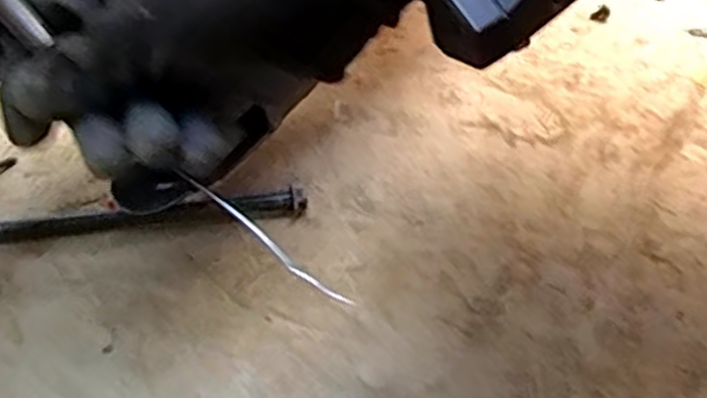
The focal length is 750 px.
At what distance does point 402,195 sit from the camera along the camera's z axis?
0.437 m

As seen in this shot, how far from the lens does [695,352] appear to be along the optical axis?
0.367 metres

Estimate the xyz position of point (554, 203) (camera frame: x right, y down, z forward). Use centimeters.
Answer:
(11.8, 0.3, 44.1)

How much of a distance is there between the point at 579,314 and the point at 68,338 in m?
0.246

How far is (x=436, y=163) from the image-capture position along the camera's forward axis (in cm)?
46.5

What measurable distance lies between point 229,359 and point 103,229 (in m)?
0.108

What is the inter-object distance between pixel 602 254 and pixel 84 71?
0.949 ft

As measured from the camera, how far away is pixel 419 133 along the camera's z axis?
0.486 metres

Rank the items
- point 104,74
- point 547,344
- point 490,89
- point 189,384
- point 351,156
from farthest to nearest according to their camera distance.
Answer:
point 490,89, point 351,156, point 547,344, point 189,384, point 104,74

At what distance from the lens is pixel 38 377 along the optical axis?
32.6 cm

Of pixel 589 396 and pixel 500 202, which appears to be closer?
pixel 589 396

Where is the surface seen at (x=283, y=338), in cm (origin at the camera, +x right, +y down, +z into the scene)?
(-3.3, 6.5, 35.3)

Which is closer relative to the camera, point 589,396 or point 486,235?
point 589,396

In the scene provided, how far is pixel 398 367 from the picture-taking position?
346mm

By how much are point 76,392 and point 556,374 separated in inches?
8.41

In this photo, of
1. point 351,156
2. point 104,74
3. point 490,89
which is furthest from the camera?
point 490,89

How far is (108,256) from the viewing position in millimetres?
383

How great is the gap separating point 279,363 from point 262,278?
5.3 centimetres

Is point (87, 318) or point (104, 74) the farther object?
point (87, 318)

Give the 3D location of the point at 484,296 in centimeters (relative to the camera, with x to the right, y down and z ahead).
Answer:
(6.7, 5.0, 38.4)

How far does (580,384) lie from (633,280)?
81 millimetres

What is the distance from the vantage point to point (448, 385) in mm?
339

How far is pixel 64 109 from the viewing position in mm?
261
